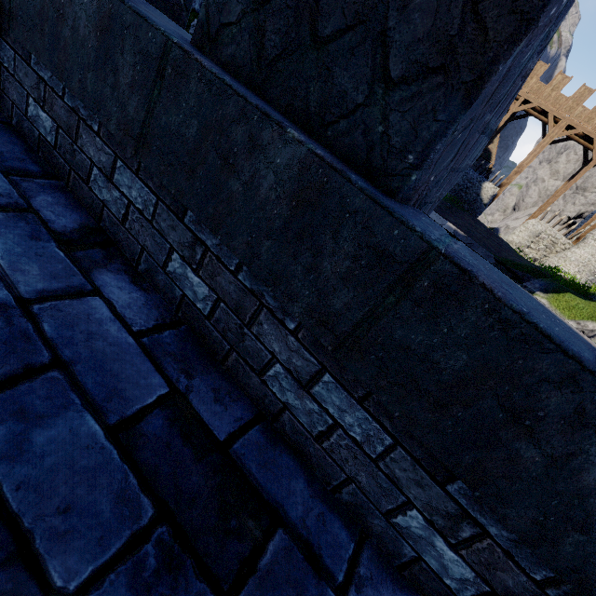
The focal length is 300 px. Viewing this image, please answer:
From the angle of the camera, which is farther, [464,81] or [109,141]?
[109,141]

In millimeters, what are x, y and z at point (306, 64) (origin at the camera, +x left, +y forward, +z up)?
(-37, 1238, 969)

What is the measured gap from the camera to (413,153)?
3.65 feet

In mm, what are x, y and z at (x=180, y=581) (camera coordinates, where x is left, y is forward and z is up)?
(333, 843, -802)

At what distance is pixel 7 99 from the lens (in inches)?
78.1

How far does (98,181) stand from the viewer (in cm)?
167

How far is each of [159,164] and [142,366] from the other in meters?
0.92

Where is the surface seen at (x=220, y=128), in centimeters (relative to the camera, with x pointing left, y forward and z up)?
(31, 118, 67)

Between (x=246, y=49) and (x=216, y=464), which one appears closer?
(x=216, y=464)

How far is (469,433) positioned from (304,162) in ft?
3.44

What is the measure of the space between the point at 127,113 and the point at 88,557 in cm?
172

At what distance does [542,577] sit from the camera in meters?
0.94

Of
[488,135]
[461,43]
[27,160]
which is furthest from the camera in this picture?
[27,160]

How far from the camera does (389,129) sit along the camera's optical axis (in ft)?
3.73

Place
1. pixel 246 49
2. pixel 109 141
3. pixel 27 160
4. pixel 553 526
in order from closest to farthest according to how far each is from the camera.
pixel 553 526 < pixel 246 49 < pixel 109 141 < pixel 27 160

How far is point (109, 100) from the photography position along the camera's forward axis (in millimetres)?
1474

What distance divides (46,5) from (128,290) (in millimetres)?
1567

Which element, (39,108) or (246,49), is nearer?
(246,49)

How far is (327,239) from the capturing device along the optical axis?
41.6 inches

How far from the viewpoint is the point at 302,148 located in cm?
103

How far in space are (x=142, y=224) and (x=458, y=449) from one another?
1711 millimetres

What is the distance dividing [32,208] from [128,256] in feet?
1.77

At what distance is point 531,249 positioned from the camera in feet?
90.4
